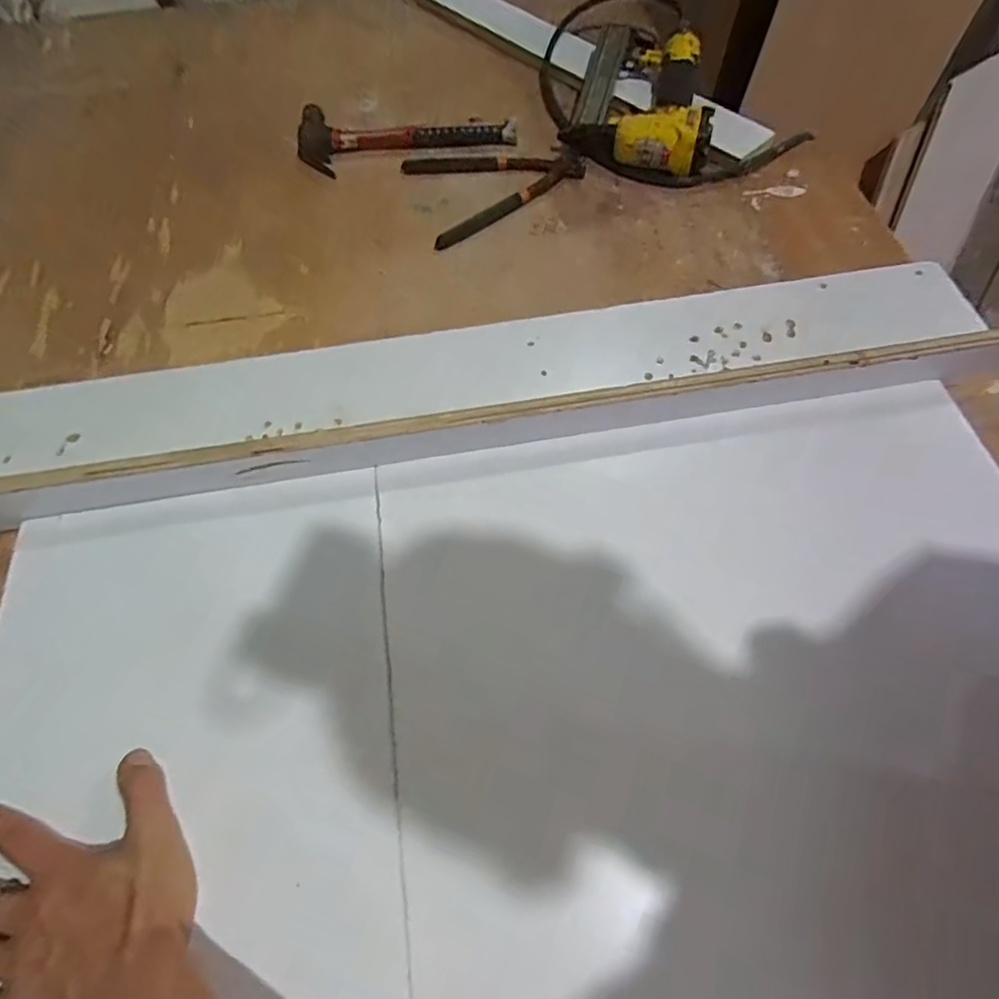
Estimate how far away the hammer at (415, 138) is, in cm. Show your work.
Edge pixels: (298, 125), (516, 143)
Real span parallel to the image plane ~ 27.9 cm
Span in the image = sqrt((516 - 298)**2 + (143 - 125)**2) = 219 px
Focal length ~ 560 px
Depth = focal length * real span / span in the image = 560 * 27.9 / 219 = 71.3 cm
